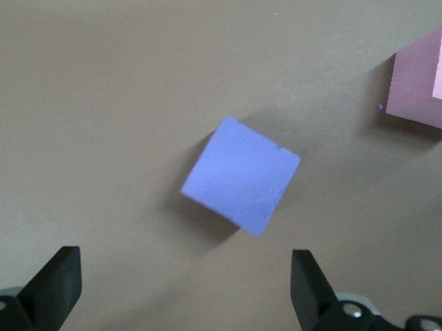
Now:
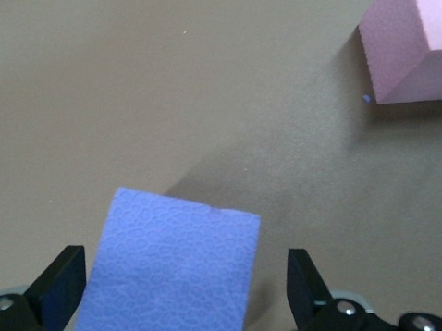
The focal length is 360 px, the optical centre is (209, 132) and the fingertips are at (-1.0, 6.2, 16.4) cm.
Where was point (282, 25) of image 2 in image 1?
[344, 33]
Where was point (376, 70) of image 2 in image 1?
[394, 90]
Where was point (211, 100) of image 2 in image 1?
[278, 71]
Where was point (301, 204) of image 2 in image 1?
[314, 160]
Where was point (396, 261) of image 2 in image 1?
[357, 211]
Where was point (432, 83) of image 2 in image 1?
[425, 113]
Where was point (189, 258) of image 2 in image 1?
[256, 167]
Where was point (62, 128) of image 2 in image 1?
[170, 55]
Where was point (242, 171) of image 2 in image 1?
[284, 126]
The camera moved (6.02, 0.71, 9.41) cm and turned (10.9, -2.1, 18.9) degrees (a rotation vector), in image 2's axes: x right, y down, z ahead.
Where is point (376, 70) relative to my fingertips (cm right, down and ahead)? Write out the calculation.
Same point in image 1: (394, 90)
Lens distortion: small
Corrected for the turn = (394, 90) rotated by (-10.9, 2.1, -18.9) degrees = (394, 98)
Parallax in y = 98 - 70 = 28 px
Pixels from centre = 98 - 132 = -34 px
Depth = (focal length * move down - pixels from centre * move ahead) / parallax = (360 * 0.71 - (-34) * 9.41) / 28 = (255.6 - (-319.94)) / 28 = 575.54 / 28 = 20.6 cm
Right of the camera: about 9.7 cm
Down from the camera: about -3.6 cm
From the fingertips = (right, down, depth) - fingertips = (9.7, -3.6, 20.6) - (-1.0, 6.2, 16.4) = (10.7, -9.8, 4.2) cm
Is that point where the fingertips would close? no
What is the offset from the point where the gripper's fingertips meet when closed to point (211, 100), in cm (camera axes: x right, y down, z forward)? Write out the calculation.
Same point in image 1: (278, 71)
Lens distortion: small
Corrected for the turn = (278, 71) rotated by (-10.9, 2.1, -18.9) degrees = (278, 118)
Parallax in x = 278 - 211 = 67 px
Pixels from centre = 278 - 209 = 69 px
Depth = (focal length * move right - pixels from centre * move ahead) / parallax = (360 * 6.02 - 69 * 9.41) / 67 = (2167.2 - 649.29) / 67 = 1517.91 / 67 = 22.7 cm
Right of the camera = (x - centre x) * depth / focal length = (211 - 209) * 22.7 / 360 = 0.1 cm
Down from the camera = (y - centre y) * depth / focal length = (100 - 132) * 22.7 / 360 = -2.0 cm
From the fingertips = (right, down, depth) - fingertips = (0.1, -2.0, 22.7) - (-1.0, 6.2, 16.4) = (1.1, -8.2, 6.3) cm
Is that point where the fingertips would close? no
